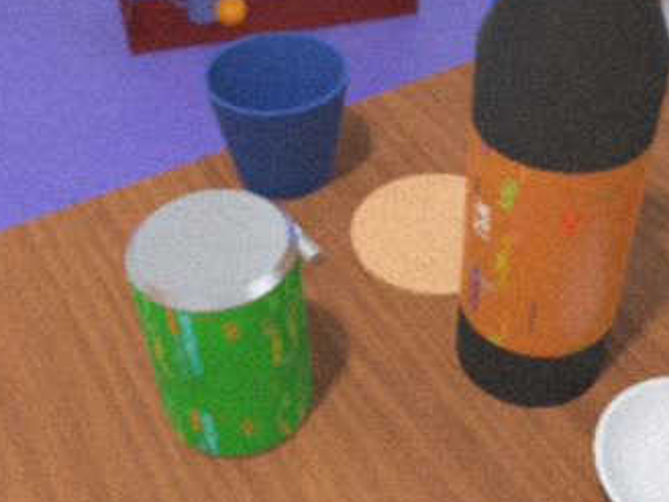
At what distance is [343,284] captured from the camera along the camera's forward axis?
1.744 feet

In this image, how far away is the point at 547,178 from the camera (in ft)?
1.197

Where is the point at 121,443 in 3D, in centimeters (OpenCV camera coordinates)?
(-10.3, 9.3, 46.3)

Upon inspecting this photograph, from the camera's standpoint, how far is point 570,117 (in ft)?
1.124

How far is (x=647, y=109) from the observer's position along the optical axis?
1.146 feet

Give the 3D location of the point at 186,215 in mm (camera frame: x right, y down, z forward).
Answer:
(-65, -16, 414)

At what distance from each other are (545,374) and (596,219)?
99 mm

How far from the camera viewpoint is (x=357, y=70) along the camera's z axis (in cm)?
205.5

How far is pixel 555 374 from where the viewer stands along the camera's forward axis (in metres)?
0.448

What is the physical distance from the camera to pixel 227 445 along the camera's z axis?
0.444 metres

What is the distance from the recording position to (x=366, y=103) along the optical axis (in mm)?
655

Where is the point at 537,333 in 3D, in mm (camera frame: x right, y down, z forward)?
(92, 37, 428)

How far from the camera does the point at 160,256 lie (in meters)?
0.396
